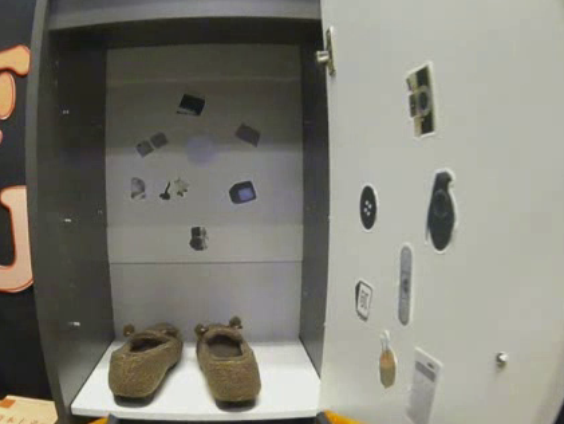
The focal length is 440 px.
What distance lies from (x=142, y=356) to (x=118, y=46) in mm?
588

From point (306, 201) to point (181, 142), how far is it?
0.812 feet

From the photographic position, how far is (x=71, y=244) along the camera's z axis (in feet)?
1.79

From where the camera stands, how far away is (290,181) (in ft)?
2.54

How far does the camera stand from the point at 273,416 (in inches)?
19.47

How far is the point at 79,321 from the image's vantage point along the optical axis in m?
0.56

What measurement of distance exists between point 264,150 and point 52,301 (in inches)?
18.08

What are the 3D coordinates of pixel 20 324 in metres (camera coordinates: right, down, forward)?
(-0.628, 0.308, 0.898)

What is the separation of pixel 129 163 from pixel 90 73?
199 mm

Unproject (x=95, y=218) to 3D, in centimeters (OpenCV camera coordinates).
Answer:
(-30.1, 0.8, 66.9)

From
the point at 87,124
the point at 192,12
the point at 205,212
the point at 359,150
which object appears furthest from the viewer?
the point at 205,212

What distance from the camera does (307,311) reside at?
2.364ft

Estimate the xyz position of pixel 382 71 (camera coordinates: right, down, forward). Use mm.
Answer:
(77, -120, 309)

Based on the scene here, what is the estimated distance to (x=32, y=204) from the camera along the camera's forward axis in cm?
43.7

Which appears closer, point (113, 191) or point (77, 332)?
point (77, 332)

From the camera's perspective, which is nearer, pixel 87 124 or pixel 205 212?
pixel 87 124

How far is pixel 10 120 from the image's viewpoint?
2.925ft

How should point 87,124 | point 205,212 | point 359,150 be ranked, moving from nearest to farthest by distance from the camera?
1. point 359,150
2. point 87,124
3. point 205,212

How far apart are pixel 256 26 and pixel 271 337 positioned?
0.60m

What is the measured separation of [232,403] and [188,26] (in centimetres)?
56.5

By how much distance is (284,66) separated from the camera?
0.77 metres

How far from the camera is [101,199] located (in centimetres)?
70.3

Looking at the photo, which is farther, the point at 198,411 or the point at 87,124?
the point at 87,124
